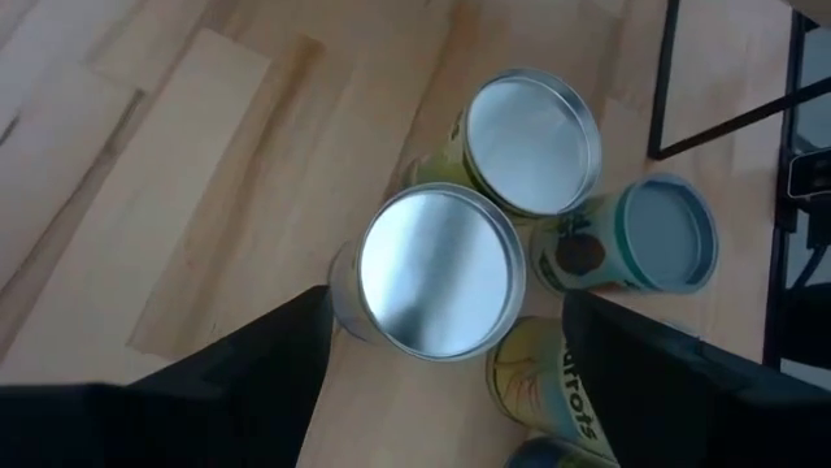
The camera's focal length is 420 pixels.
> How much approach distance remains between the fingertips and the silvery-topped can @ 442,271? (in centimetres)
5.0 centimetres.
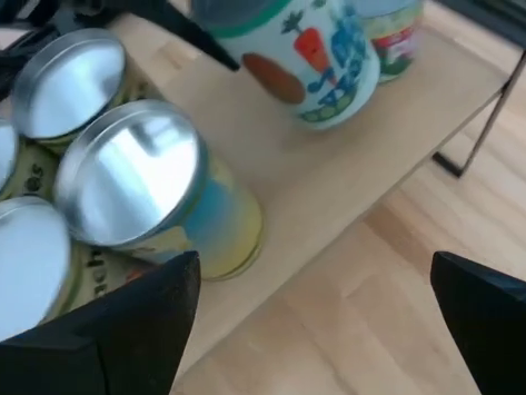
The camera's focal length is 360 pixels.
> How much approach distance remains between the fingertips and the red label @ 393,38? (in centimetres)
14.3 centimetres.
